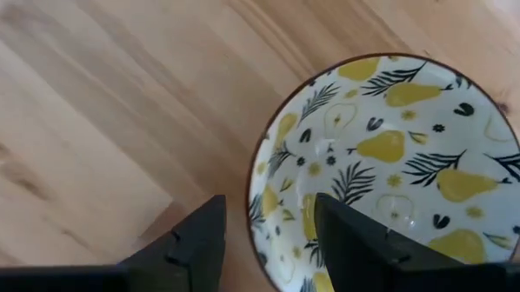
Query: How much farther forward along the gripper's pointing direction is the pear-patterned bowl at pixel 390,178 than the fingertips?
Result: 4.1 cm
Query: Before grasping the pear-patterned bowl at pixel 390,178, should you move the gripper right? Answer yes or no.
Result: Yes
